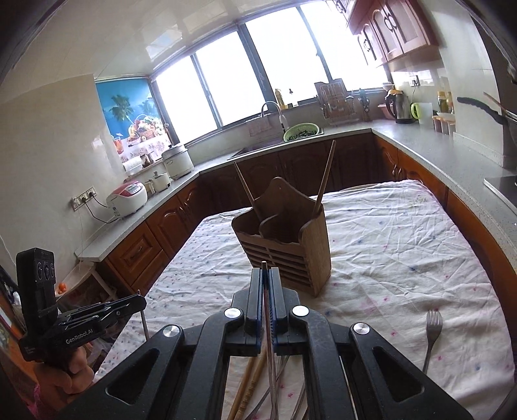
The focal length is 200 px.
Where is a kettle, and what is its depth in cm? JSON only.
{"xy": [397, 102], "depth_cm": 96.4}
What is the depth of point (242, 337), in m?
0.071
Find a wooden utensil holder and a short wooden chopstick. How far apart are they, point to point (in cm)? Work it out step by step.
Wooden utensil holder: at (288, 232), depth ≈ 32.3 cm
Short wooden chopstick: at (316, 204), depth ≈ 27.7 cm
Gap across the image ≈ 5.5 cm
Depth gap = 32.3 - 27.7 = 4.6 cm
Straight-line distance = √(gap across the image² + depth gap²) = √(5.5² + 4.6²) = 7.2 cm
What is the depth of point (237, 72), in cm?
171.7
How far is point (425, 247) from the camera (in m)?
0.289
